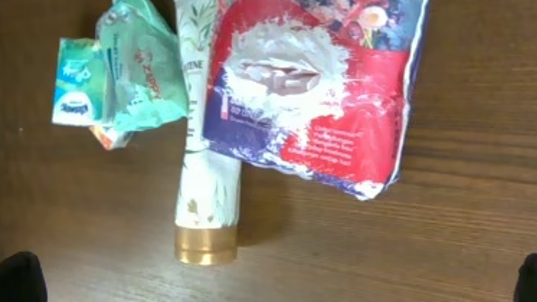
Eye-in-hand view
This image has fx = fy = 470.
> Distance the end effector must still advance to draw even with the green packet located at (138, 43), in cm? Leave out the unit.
28.9
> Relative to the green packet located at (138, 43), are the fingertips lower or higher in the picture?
lower
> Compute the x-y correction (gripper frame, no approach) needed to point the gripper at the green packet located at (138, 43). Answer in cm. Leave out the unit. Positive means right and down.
[-11.0, 3.7]
